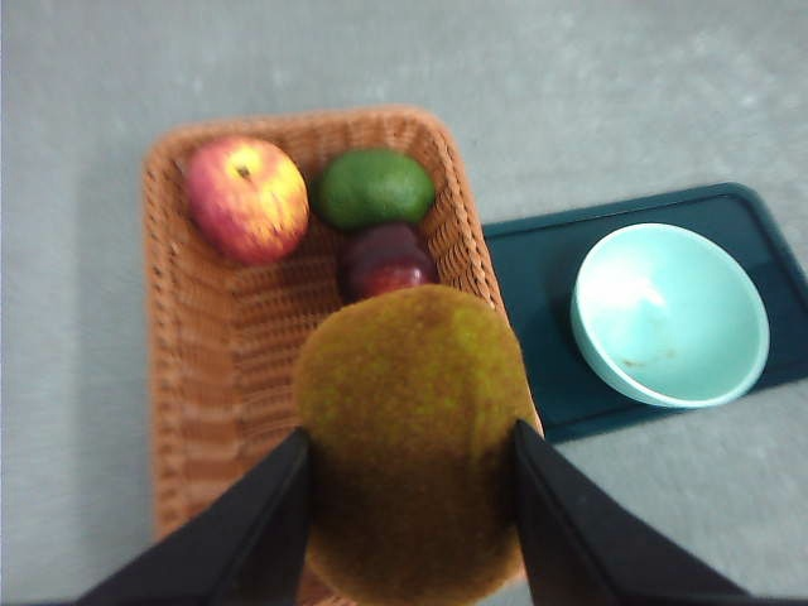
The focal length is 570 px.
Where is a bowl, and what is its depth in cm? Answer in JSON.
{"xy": [669, 314], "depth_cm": 41.2}
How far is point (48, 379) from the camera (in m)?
0.356
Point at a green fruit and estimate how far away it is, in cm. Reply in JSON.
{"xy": [369, 186], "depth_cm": 36.4}
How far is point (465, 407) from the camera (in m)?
0.105
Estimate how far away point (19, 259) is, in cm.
38.5
